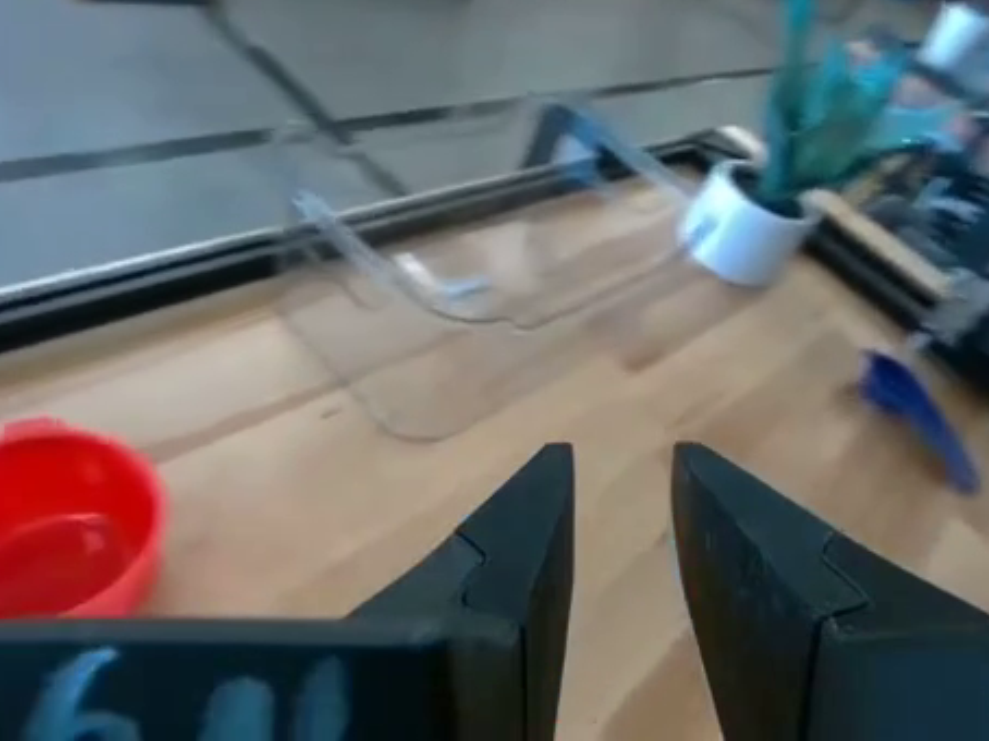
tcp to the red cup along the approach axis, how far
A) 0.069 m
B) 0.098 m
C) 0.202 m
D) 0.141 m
D)
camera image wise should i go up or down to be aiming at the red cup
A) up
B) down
B)
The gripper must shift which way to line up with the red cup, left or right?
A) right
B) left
B)
